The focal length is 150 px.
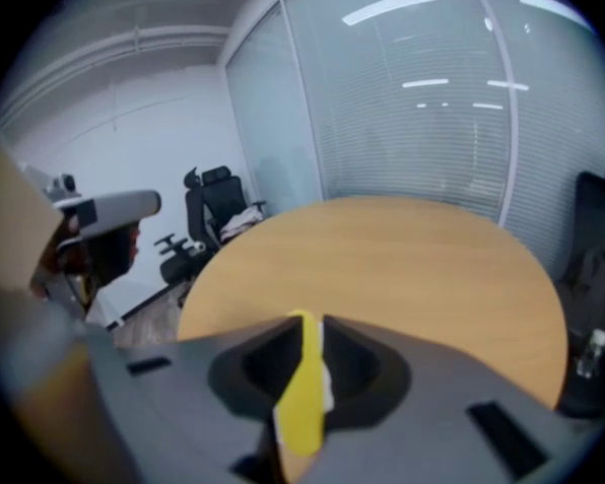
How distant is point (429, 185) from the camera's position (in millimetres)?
574

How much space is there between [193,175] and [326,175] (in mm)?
1208

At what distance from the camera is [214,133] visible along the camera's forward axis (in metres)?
1.47

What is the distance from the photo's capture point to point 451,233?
1.092ft

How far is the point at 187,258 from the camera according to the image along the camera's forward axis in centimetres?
112.7

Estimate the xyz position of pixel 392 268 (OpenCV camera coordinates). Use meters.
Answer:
(0.188, 0.056, 0.289)

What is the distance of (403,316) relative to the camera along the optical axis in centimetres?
19.3

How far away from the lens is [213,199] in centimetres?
160.9

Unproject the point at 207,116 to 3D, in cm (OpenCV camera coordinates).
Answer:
(-114.1, -148.3, 135.3)

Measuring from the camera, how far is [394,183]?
0.71 m

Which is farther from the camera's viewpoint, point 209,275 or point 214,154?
point 214,154

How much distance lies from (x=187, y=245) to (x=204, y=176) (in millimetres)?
835

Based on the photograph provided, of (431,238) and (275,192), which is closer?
(431,238)

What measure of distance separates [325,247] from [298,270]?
112 millimetres

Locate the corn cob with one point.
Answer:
(299,398)

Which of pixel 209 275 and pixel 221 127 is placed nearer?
pixel 209 275

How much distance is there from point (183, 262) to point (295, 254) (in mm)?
1329

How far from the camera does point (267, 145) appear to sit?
4.230 feet
